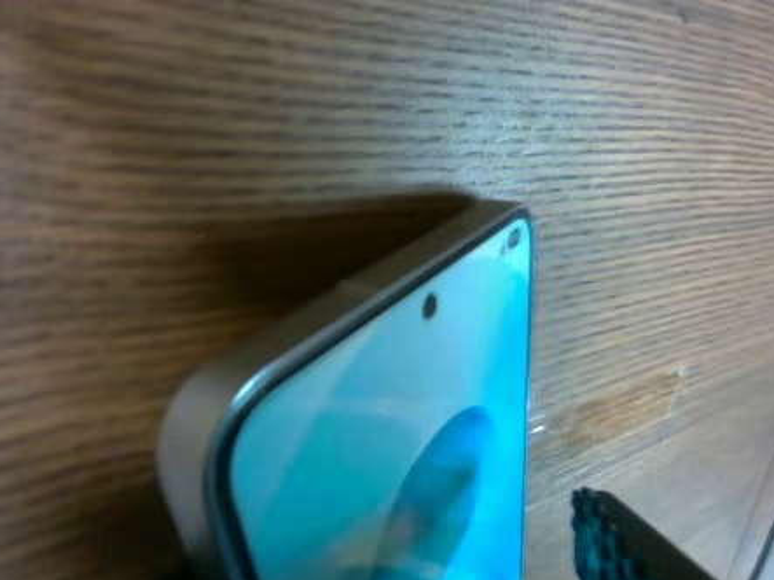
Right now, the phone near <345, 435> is 0.04 metres from the gripper tips.
